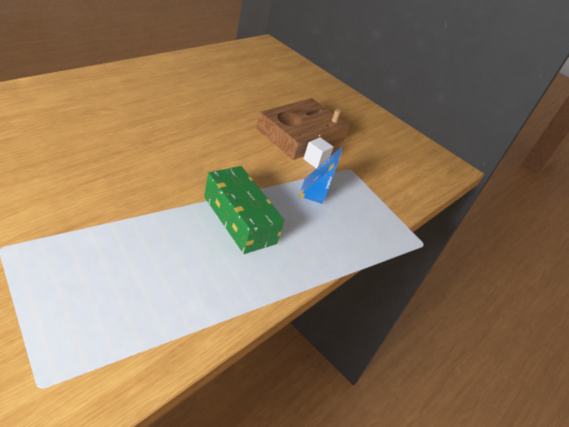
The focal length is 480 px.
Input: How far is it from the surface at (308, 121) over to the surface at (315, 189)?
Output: 18.8 cm
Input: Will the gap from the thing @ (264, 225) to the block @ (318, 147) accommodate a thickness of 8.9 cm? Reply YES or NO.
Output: YES
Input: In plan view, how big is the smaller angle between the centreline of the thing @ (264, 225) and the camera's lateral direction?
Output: 57°
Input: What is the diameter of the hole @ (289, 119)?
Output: 4.8 cm
